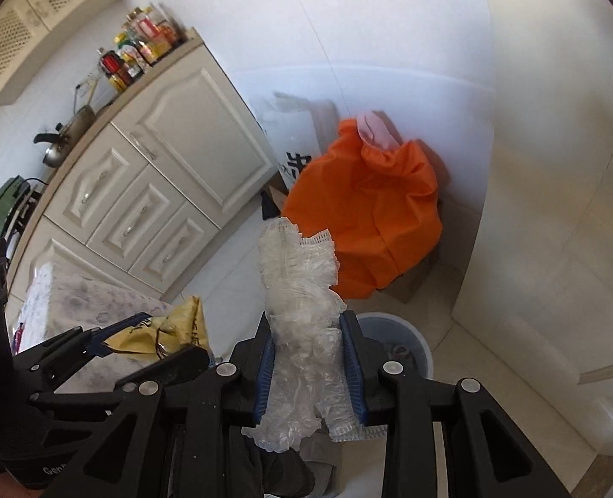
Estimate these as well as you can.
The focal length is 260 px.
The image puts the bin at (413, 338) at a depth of 0.48 metres.
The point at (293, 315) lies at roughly 0.10 metres from the camera.
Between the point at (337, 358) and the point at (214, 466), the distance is 0.06 metres.
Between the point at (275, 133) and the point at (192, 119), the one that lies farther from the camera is the point at (192, 119).
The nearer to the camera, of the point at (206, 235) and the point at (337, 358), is the point at (337, 358).
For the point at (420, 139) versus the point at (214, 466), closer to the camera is the point at (214, 466).
